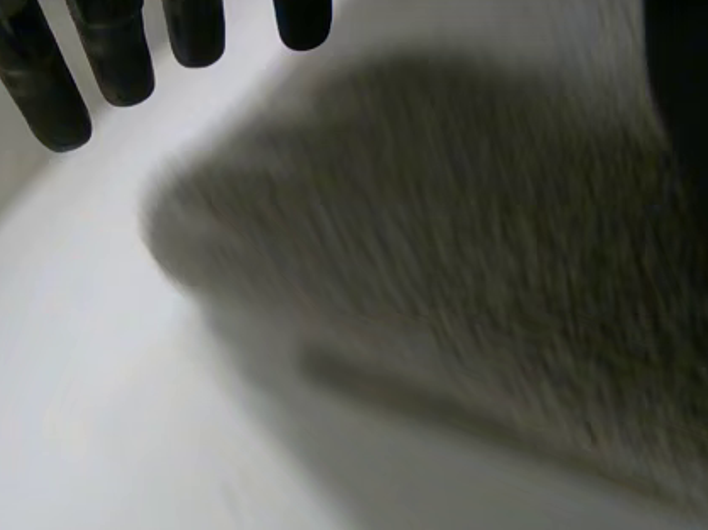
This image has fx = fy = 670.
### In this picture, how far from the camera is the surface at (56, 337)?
~32.5 cm

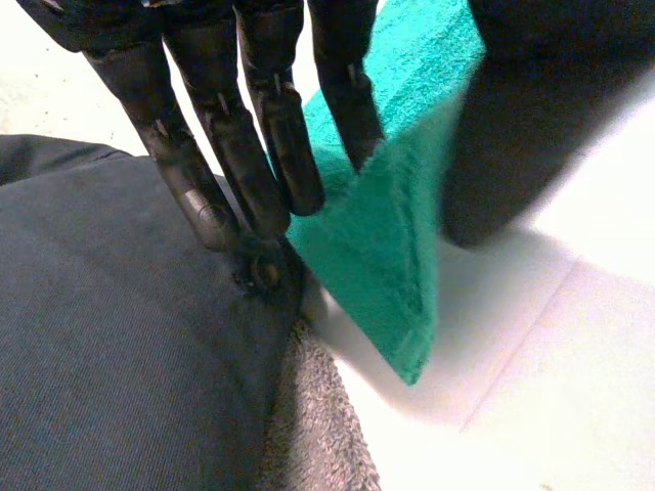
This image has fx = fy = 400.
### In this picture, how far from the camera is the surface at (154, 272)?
~13.0 cm

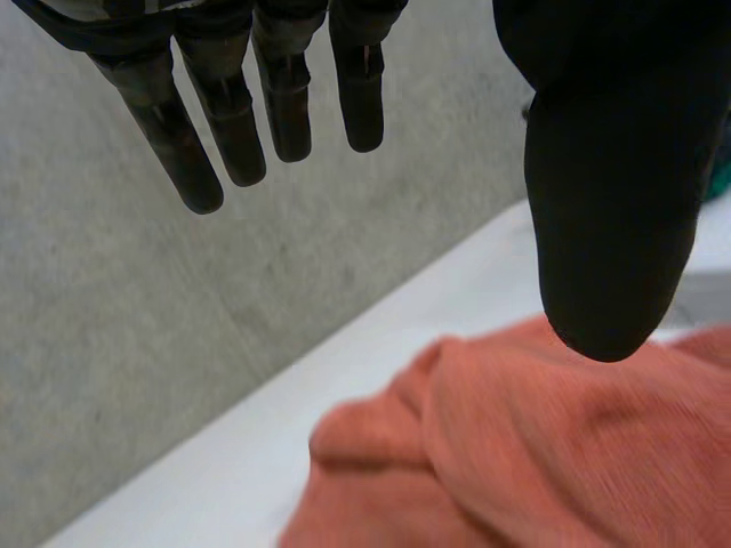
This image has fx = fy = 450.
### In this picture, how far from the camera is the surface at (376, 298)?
~80.5 cm

